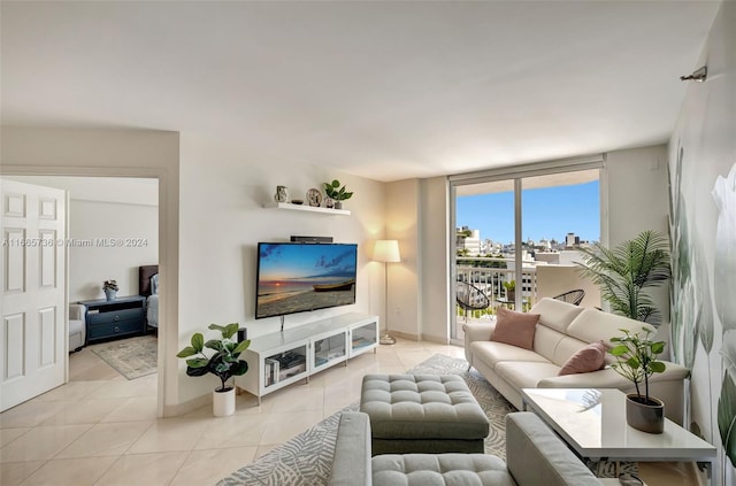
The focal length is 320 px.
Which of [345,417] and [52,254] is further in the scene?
[52,254]

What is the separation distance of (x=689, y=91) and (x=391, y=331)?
13.6ft

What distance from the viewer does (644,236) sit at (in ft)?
10.1

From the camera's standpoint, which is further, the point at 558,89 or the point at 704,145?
the point at 558,89

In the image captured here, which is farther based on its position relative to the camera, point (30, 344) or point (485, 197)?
point (485, 197)

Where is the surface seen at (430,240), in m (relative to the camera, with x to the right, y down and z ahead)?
(0.93, -0.03, 4.73)

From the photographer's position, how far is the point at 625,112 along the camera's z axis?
2.37 meters

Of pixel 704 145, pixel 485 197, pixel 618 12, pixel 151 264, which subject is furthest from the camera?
pixel 151 264

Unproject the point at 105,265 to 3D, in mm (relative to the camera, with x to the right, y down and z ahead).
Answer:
(-4296, 376, 5215)

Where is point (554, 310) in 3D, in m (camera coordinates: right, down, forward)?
(1.84, 0.67, 3.14)

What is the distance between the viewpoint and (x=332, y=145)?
3146mm

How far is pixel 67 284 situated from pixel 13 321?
1.87ft

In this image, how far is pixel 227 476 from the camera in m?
1.94

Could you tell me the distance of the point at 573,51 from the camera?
160 cm

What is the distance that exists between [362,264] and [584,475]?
369 centimetres

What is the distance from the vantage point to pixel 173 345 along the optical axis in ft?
8.70

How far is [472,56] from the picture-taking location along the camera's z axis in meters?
1.65

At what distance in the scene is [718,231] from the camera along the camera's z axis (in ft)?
4.71

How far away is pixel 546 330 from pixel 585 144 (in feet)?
6.13

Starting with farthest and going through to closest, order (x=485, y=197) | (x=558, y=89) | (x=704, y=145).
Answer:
1. (x=485, y=197)
2. (x=558, y=89)
3. (x=704, y=145)

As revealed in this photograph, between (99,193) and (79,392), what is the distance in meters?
3.04

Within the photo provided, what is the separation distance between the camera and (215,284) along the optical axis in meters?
2.93

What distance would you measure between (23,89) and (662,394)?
4.32 meters
